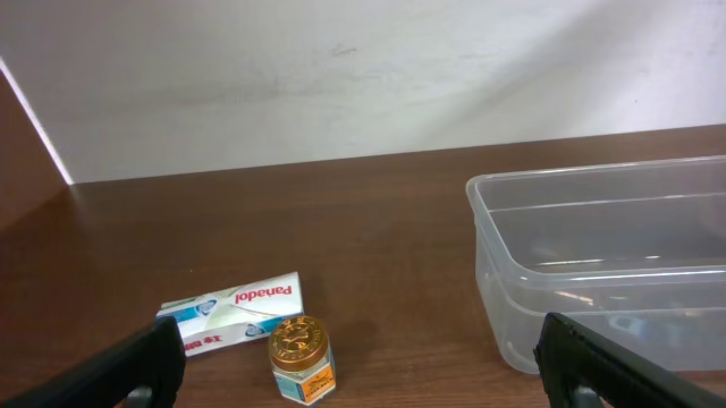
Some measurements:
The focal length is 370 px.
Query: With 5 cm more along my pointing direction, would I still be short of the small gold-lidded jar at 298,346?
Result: Yes
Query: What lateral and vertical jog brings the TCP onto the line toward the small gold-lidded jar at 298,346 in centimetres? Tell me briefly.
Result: Move the gripper 4.2 cm left and 11.5 cm down.
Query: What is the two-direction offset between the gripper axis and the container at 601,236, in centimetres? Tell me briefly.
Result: Move 21.1 cm right and 9.6 cm down.
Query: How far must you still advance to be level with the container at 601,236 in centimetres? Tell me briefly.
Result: It's 20.9 cm.
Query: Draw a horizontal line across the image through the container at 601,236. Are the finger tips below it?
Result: Yes.
